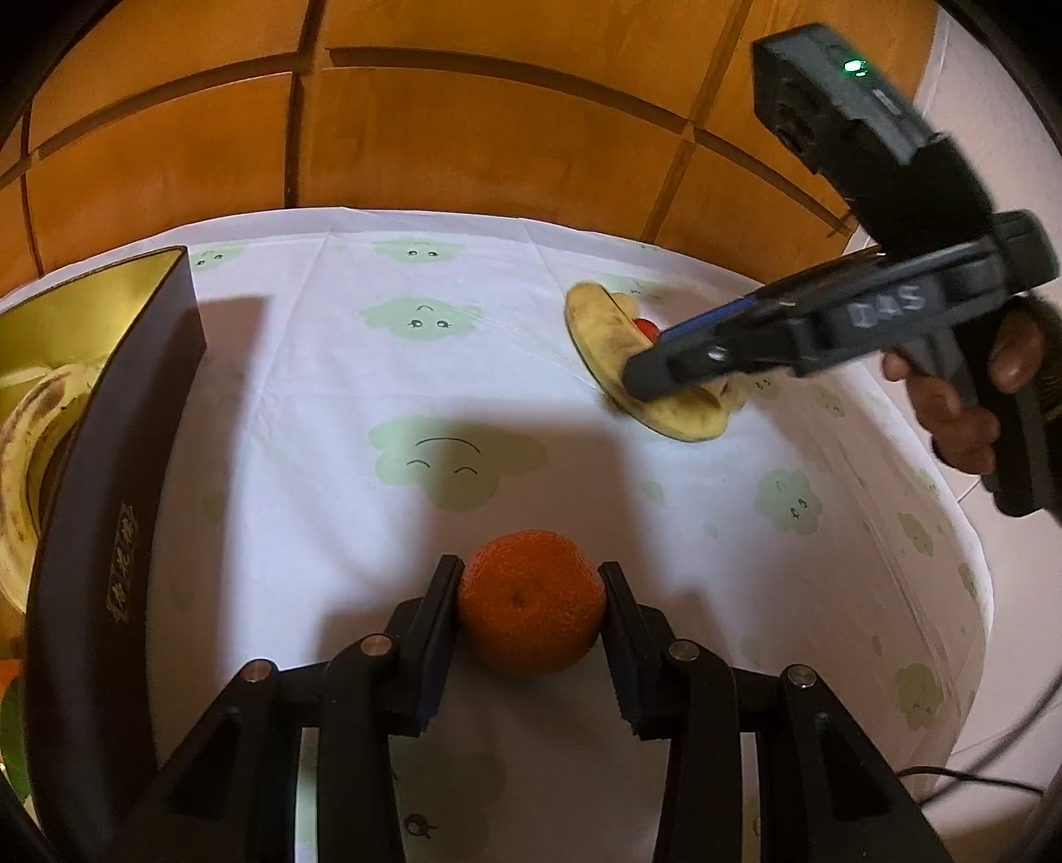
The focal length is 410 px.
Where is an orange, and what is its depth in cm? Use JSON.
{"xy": [529, 591], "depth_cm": 9.3}
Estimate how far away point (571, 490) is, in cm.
16.0
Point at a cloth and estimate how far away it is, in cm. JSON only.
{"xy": [813, 538], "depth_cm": 18.2}
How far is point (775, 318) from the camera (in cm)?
8.8
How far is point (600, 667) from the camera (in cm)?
11.5
